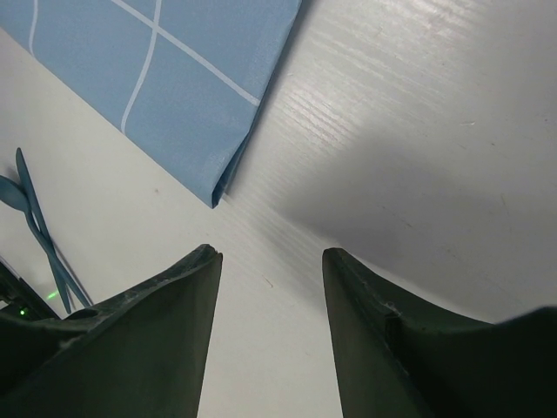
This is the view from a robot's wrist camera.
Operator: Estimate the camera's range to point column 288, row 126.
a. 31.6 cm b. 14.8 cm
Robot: b
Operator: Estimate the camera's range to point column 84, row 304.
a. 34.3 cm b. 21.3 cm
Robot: a
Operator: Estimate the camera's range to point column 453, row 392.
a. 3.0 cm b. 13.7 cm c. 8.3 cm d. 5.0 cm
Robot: d
